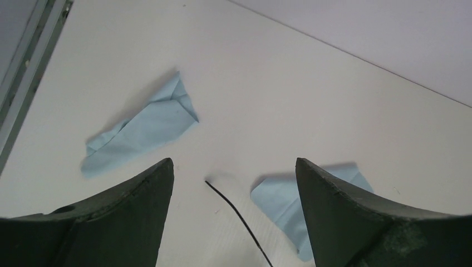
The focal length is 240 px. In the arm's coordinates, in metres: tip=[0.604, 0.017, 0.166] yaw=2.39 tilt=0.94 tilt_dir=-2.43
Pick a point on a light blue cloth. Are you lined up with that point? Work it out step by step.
Light blue cloth: pixel (166, 118)
Spot straight below the gripper: (218, 156)
Error right in the picture ≈ -0.061 m
Error up in the picture ≈ 0.045 m
Picture right, in the arm's axes = (cos(yaw), sin(yaw)) = (cos(2.39), sin(2.39)) = (-0.731, 0.683)
Picture up, in the arm's axes = (-sin(yaw), cos(yaw)) = (-0.683, -0.731)
Move = error right · picture right + error up · picture up = -0.061 · (-0.731, 0.683) + 0.045 · (-0.683, -0.731) = (0.014, -0.075) m
New position = tip + move = (0.604, 0.017) + (0.014, -0.075) = (0.618, -0.058) m
Length of the move = √(0.014² + (-0.075)²) = 0.076 m
Lined up (within 0.02 m)? 0.076 ≥ 0.02, so no
